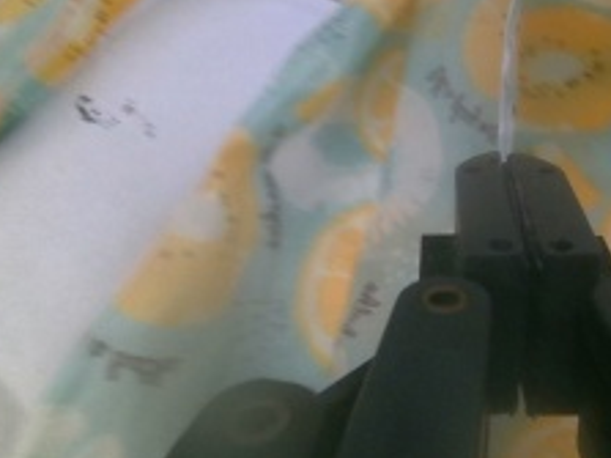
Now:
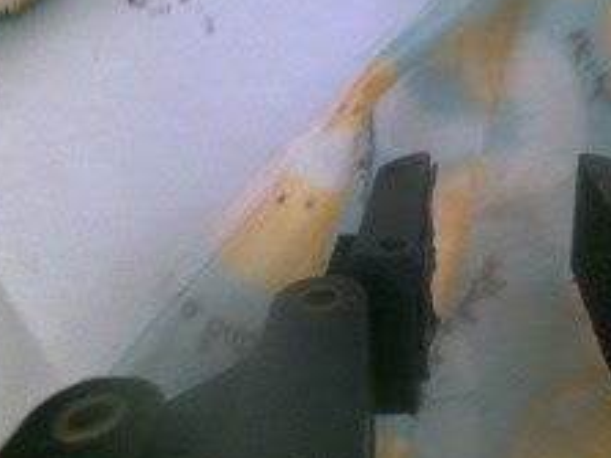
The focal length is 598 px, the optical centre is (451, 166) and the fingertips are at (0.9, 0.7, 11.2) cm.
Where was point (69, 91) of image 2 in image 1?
[38, 202]
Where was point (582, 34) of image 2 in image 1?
[439, 71]
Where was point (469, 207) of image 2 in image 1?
[363, 242]
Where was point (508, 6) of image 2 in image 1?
[395, 67]
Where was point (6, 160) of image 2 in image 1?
out of view
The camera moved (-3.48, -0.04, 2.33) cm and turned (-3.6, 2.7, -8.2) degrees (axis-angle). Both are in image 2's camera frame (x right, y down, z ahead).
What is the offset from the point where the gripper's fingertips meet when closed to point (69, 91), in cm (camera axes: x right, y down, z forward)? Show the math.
Same point in image 1: (38, 202)
Lens distortion: small
Corrected for the turn = (38, 202) rotated by (3.6, -2.7, 8.2) degrees = (-4, 102)
Disparity in x = -4 - 69 = -73 px
Pixels from centre = -4 - 451 = -455 px
Depth = (focal length × move right - pixels from centre × move ahead) / disparity = (598 × (-3.48) - (-455) × 2.33) / (-73) = (-2081.04 - (-1060.15)) / (-73) = -1020.89 / (-73) = 14.0 cm
Right of the camera = (x - centre x) × depth / focal length = (69 - 451) × 14.0 / 598 = -8.9 cm
Down from the camera = (y - centre y) × depth / focal length = (91 - 166) × 14.0 / 598 = -1.8 cm
Offset = (right, down, depth) - fingertips = (-8.9, -1.8, 14.0) - (0.9, 0.7, 11.2) = (-9.8, -2.5, 2.8) cm
Would the fingertips close on that exact spot? no
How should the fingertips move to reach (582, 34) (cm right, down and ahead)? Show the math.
Same point in image 1: (439, 71)
Lens distortion: small
Corrected for the turn = (439, 71) rotated by (3.6, -2.7, 8.2) degrees = (427, 29)
Disparity in x = 427 - 582 = -155 px
Pixels from centre = 427 - 451 = -24 px
Depth = (focal length × move right - pixels from centre × move ahead) / disparity = (598 × (-3.48) - (-24) × 2.33) / (-155) = (-2081.04 - (-55.92)) / (-155) = -2025.12 / (-155) = 13.1 cm
Right of the camera = (x - centre x) × depth / focal length = (582 - 451) × 13.1 / 598 = 2.9 cm
Down from the camera = (y - centre y) × depth / focal length = (34 - 166) × 13.1 / 598 = -2.9 cm
Offset = (right, down, depth) - fingertips = (2.9, -2.9, 13.1) - (0.9, 0.7, 11.2) = (2.0, -3.6, 1.9) cm
Would the fingertips close on that exact spot? no
